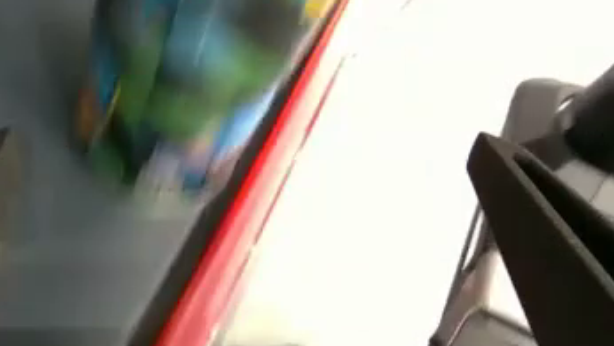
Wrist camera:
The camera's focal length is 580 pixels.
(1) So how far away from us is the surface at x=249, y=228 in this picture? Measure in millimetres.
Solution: roughly 245 millimeters
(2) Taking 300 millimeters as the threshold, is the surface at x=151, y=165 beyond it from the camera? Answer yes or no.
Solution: no
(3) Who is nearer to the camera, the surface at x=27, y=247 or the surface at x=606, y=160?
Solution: the surface at x=27, y=247
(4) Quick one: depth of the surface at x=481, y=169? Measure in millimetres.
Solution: roughly 132 millimeters
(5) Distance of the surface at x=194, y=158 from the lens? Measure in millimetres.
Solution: roughly 184 millimeters
